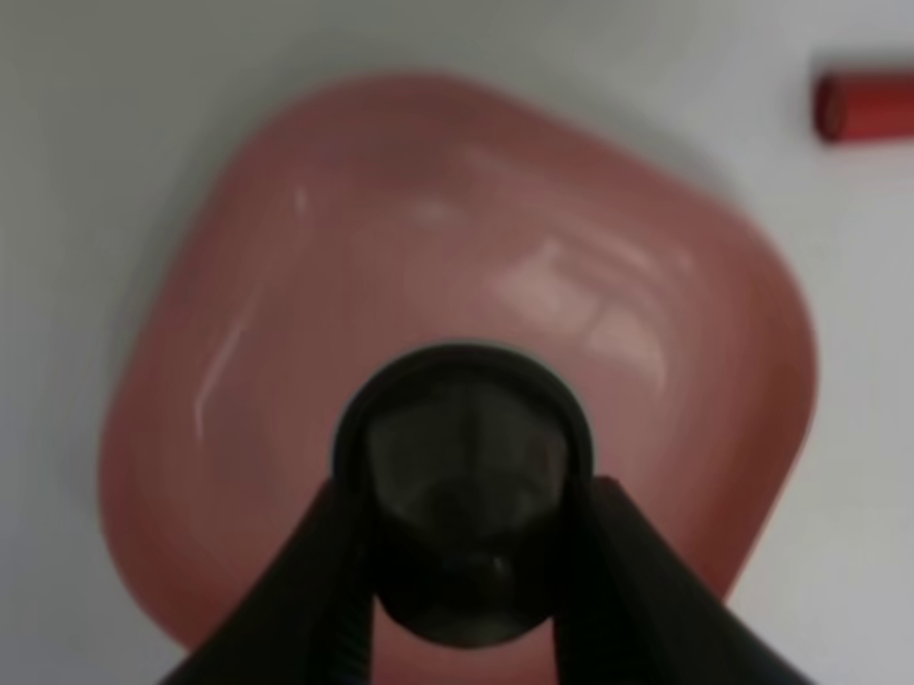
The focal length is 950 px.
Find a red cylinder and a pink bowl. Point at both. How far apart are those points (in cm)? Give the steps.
Red cylinder: pixel (883, 103), depth ≈ 20.3 cm
Pink bowl: pixel (411, 241), depth ≈ 20.6 cm
Difference in the image plane ≈ 10.4 cm
Depth difference = 20.6 − 20.3 = 0.3 cm
Straight-line distance = √(difference in the image plane² + depth difference²) = √(10.4² + 0.3²) = 10.4 cm
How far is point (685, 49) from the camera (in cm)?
20.6
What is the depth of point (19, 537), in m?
0.21
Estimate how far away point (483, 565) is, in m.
0.10
